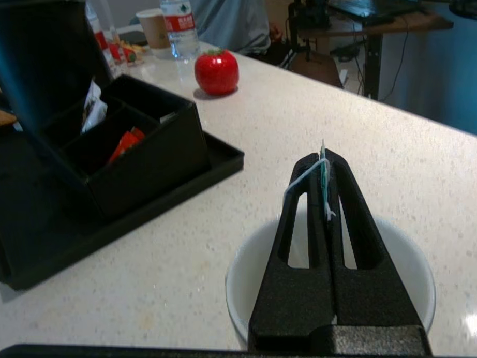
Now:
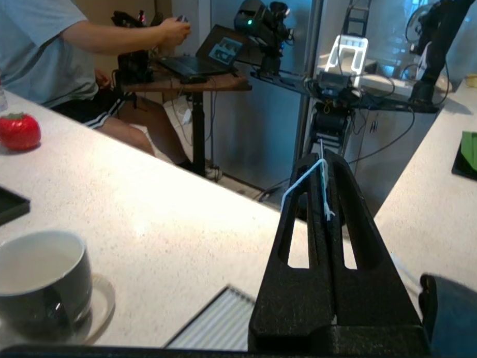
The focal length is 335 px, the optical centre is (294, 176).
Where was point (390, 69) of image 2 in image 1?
out of view
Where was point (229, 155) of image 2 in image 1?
hidden
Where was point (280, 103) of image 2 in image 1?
out of view
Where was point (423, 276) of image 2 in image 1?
out of view
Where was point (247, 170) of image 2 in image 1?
hidden
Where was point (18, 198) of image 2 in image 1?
[231, 150]
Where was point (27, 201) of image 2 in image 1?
[241, 154]
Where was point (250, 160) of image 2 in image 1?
hidden
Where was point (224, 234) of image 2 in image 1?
out of view
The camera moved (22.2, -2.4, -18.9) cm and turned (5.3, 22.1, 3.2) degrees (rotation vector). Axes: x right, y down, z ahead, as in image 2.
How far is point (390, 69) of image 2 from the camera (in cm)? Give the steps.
In image 1: out of view, so can't triangulate
Depth ≈ 172.2 cm
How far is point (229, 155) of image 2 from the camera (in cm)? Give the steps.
In image 1: hidden, so can't triangulate
Depth ≈ 212.2 cm
